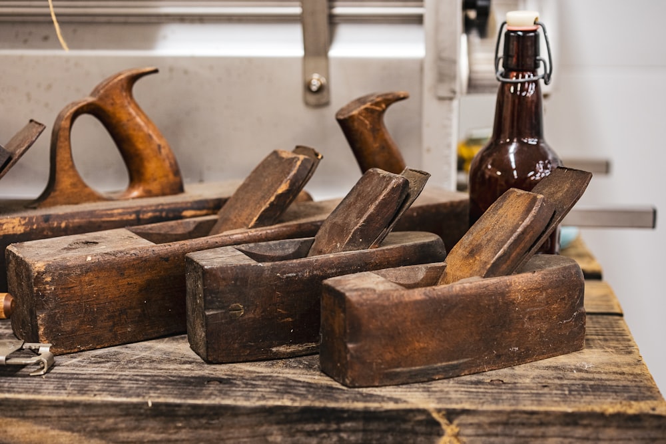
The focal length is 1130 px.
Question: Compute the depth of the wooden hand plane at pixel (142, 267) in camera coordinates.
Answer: 105.8 cm

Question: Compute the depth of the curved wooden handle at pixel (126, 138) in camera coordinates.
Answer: 127.2 cm

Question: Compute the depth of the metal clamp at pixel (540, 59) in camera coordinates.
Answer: 113.6 cm

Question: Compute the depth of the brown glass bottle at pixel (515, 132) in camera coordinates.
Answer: 115.5 cm

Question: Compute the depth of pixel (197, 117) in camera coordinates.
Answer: 141.1 cm

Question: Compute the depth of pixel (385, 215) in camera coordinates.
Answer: 104.1 cm

